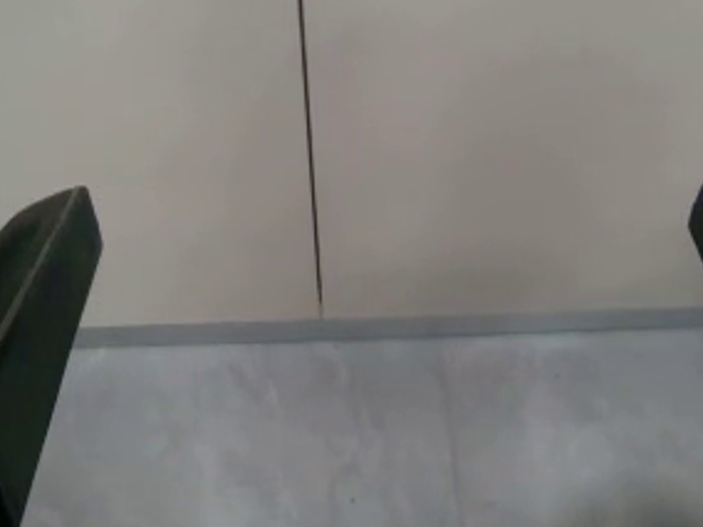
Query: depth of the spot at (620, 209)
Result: about 64.3 centimeters
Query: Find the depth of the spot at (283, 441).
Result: about 76.9 centimeters
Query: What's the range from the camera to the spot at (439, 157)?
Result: about 58.4 centimeters
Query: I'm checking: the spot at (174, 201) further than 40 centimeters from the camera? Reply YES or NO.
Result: YES
